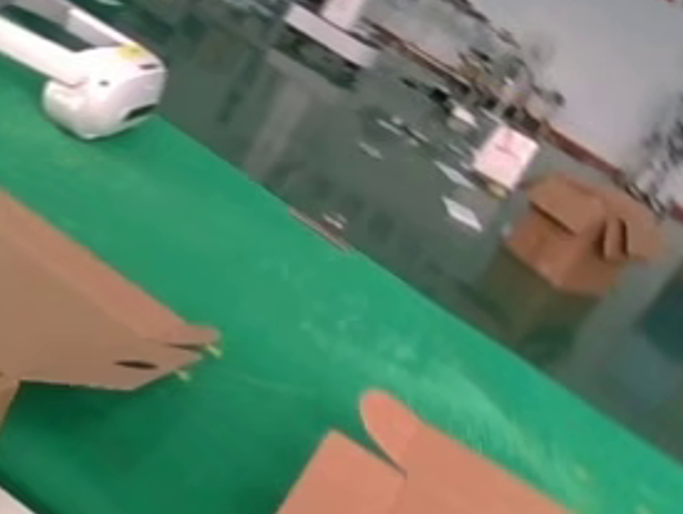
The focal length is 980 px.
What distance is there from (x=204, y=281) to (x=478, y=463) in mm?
309

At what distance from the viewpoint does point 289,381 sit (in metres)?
0.682

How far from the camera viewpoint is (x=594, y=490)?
0.786 meters

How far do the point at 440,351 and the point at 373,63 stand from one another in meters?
5.378

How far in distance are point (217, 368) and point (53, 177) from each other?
250mm

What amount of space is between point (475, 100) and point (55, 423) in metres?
5.825

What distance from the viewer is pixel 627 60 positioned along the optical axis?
19.677 ft

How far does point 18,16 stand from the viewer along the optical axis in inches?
40.08

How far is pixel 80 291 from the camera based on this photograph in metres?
0.625

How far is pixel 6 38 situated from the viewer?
873 mm

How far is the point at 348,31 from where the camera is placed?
20.049 ft

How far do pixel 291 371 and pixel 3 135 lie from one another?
0.330 meters

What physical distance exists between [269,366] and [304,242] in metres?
0.278

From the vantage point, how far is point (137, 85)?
90.8 cm

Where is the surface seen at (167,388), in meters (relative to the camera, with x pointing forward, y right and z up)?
(0.587, -0.107, -0.081)

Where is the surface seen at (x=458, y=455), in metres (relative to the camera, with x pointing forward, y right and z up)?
(0.521, 0.062, -0.107)

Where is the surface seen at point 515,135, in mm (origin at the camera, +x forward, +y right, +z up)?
(6071, 1027, 715)

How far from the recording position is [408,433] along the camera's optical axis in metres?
0.515
